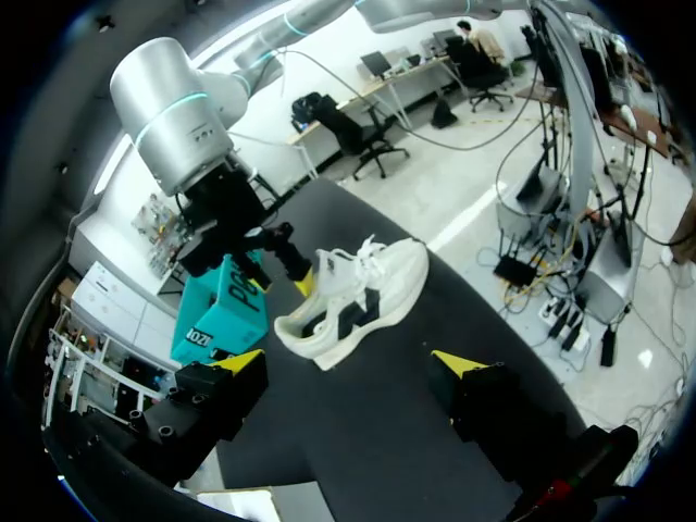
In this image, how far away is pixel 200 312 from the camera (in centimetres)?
69.3

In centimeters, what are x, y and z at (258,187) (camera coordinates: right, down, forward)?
(-128.2, -112.1, 293.5)

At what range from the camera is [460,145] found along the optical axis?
1.864 meters

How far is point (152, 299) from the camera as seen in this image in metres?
2.461

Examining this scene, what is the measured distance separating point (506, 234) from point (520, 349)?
0.905 m

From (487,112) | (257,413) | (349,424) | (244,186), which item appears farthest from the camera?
(487,112)

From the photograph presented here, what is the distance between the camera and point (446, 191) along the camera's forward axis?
160.2cm

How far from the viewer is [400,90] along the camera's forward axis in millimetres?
2831

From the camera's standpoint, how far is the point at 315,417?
1.107ft

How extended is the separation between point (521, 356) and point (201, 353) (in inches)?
26.93

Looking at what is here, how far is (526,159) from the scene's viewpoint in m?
1.303

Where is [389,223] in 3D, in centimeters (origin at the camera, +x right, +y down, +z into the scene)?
(9.6, -10.3, 53.1)

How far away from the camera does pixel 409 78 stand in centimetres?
272.7

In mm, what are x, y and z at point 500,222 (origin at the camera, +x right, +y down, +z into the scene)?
(727, -214, 915)

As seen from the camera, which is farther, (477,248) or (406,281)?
(477,248)

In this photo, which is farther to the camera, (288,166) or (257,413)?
(288,166)

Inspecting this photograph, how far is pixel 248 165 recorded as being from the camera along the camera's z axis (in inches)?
107.00

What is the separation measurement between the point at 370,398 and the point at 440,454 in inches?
5.66

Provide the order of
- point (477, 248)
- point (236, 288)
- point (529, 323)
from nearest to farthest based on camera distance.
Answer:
point (236, 288), point (529, 323), point (477, 248)

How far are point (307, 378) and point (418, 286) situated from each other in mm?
267

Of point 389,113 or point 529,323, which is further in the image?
point 389,113

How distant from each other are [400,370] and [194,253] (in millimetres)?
315

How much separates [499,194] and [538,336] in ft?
3.432
